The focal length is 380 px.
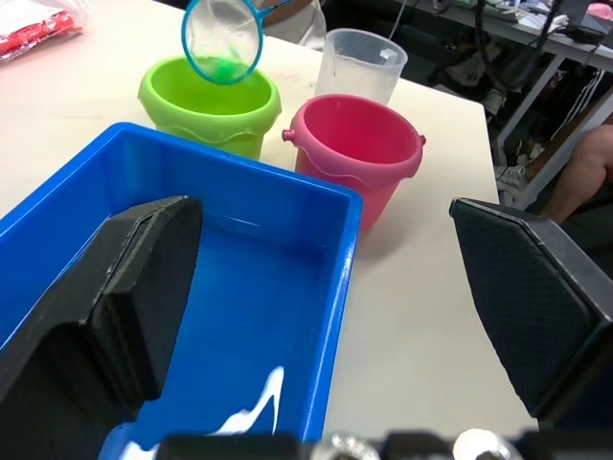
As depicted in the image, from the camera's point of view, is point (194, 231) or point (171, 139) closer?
point (194, 231)

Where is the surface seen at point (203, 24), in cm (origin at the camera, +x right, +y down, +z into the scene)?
(-8.2, -16.3, 30.6)

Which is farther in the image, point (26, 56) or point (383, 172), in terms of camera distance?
point (26, 56)

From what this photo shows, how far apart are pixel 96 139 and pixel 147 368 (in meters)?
0.248

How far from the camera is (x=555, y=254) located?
0.210ft

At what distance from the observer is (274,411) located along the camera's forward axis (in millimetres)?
224

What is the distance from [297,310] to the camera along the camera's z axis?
0.278 m

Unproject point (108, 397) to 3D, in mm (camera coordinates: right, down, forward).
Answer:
(-33, 29, 63)

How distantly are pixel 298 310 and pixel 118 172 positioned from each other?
0.169 meters

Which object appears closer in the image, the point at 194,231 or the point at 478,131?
the point at 194,231

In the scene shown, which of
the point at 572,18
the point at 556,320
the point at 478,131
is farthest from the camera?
the point at 572,18

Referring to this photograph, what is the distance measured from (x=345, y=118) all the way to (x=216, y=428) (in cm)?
27.4

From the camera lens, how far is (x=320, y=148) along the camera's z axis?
29.1cm

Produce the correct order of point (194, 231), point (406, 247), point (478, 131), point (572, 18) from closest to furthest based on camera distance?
1. point (194, 231)
2. point (406, 247)
3. point (478, 131)
4. point (572, 18)

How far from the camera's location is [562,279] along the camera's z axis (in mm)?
61

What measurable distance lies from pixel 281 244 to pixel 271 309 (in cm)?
5.3

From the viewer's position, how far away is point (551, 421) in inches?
2.56

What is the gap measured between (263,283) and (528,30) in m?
1.111

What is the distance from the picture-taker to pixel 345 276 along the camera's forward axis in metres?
0.230

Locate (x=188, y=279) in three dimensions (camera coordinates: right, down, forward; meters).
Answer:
(-0.026, 0.012, 0.086)

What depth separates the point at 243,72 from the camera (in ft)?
1.089

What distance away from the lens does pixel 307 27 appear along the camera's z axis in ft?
3.144

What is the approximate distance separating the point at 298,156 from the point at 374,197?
0.074 metres
